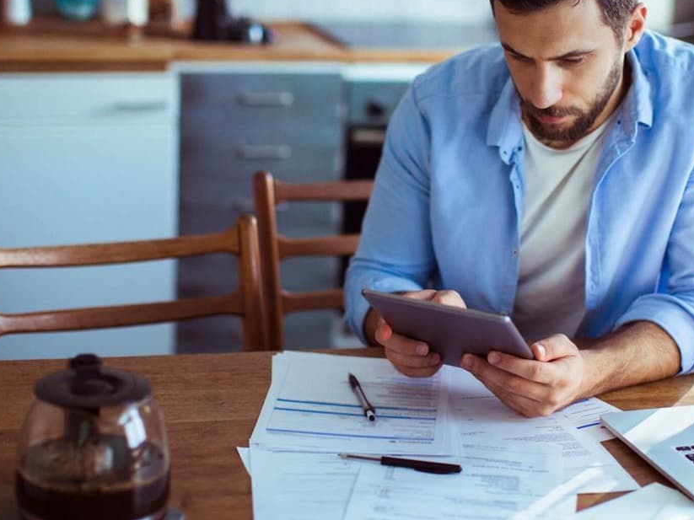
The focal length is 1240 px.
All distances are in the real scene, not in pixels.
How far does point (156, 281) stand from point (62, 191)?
13.3 inches

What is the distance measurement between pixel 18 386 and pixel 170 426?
0.22 m

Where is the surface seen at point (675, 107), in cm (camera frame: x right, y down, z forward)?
(49, -23, 180)

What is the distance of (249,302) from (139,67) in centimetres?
146

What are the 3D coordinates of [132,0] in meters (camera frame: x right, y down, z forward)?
(-0.60, -0.73, 3.50)

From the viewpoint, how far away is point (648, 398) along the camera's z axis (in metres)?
1.56

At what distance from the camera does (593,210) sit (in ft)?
5.91

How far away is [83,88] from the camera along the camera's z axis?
10.3 ft

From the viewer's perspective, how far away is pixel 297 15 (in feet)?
12.7

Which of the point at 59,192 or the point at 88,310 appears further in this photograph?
the point at 59,192

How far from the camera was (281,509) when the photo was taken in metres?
1.25

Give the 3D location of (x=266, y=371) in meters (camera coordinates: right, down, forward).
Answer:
(-0.10, 0.14, 1.59)

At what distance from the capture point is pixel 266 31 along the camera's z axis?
3392 millimetres

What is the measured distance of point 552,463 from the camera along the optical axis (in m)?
1.36

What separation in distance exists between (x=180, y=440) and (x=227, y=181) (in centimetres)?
198

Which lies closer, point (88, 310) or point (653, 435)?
point (653, 435)

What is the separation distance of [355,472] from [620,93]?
32.5 inches

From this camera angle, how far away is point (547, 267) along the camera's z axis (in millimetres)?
1881

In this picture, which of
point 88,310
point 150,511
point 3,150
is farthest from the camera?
point 3,150

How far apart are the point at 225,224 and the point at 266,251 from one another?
131 cm

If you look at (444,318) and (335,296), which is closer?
(444,318)

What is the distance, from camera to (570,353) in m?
1.47

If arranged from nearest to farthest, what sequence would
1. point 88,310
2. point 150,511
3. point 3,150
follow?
point 150,511 < point 88,310 < point 3,150
